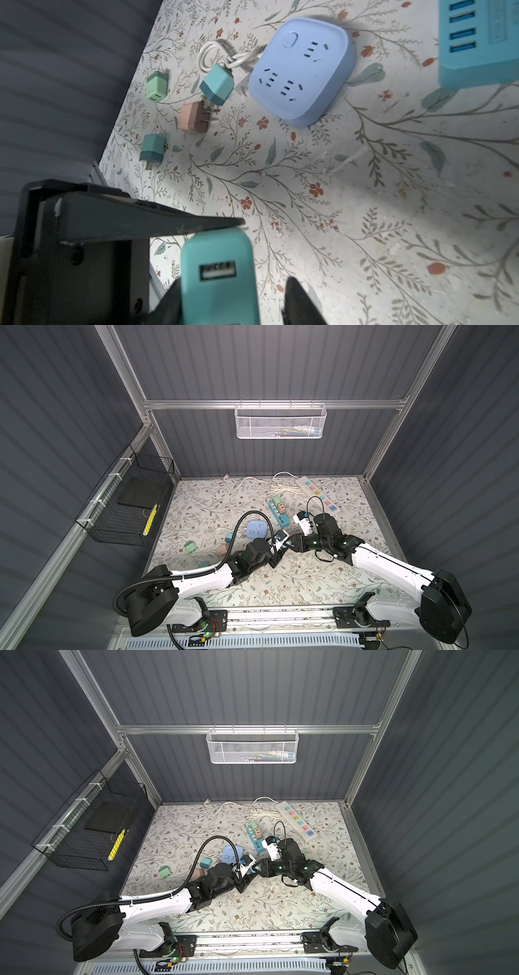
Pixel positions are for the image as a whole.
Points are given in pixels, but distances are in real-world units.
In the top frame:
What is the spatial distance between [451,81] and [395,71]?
0.045m

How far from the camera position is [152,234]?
3.86 inches

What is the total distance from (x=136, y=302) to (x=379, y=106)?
24.0 centimetres

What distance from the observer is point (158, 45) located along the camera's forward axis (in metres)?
0.515

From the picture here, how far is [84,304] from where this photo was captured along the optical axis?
4.00 inches

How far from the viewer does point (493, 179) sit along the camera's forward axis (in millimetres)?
175

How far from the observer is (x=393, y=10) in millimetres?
233

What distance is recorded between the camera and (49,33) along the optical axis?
45.1 cm

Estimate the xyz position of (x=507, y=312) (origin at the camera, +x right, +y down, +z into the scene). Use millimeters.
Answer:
(150, 85, 161)

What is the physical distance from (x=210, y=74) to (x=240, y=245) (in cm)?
30.0

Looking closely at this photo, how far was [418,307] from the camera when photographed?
183 millimetres

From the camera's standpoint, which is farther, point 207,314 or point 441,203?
point 441,203

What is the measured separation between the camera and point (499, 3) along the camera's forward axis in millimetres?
165

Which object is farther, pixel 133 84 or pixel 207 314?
pixel 133 84

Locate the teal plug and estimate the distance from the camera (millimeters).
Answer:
(221,299), 77 millimeters

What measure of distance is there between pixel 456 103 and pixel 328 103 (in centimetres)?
9.7

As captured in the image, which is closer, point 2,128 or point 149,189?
point 149,189

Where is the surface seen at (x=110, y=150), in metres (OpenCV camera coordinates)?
(-0.384, -0.028, 0.559)
